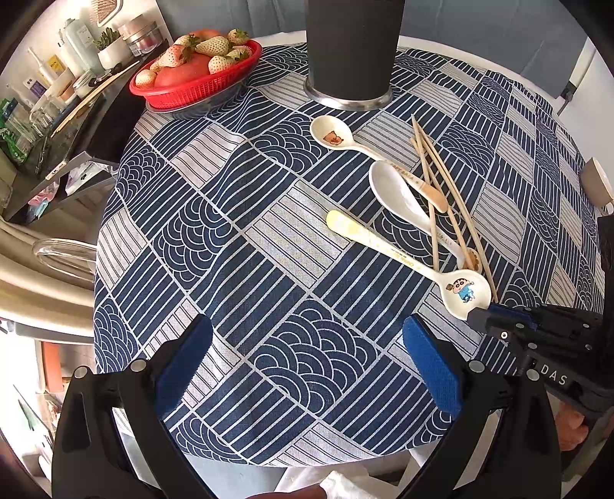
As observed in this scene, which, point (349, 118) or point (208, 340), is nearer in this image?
point (208, 340)

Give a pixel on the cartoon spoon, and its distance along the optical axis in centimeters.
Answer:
(466,291), 15.6 centimeters

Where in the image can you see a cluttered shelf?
(57, 96)

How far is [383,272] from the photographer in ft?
0.592

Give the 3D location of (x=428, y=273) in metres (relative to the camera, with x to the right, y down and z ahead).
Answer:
(0.098, 0.019, 0.171)

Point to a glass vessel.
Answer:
(61, 250)

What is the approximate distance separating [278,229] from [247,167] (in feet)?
0.246

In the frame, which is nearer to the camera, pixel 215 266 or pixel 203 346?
pixel 203 346

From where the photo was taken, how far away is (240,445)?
138mm

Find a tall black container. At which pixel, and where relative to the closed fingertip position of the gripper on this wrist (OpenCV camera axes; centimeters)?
(354, 50), offset (4.9, -23.3, 3.9)

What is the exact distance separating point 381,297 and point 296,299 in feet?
0.216

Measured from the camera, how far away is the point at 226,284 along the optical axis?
7.16 inches

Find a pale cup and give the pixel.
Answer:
[596,184]

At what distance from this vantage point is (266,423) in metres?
0.146

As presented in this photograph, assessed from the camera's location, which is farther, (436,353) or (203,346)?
(203,346)

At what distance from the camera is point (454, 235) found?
0.187 m

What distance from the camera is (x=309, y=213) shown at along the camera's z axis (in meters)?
0.199

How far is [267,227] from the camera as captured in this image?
19.7 centimetres

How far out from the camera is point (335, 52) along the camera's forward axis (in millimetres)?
178

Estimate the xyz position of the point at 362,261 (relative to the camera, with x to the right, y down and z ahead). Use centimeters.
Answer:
(4.4, 1.0, 18.3)

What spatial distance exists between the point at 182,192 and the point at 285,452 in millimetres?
258

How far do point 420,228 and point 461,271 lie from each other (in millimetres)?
51

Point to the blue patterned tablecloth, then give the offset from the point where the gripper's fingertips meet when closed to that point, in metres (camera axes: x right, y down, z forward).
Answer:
(268,268), offset (-0.030, -0.020, 0.055)
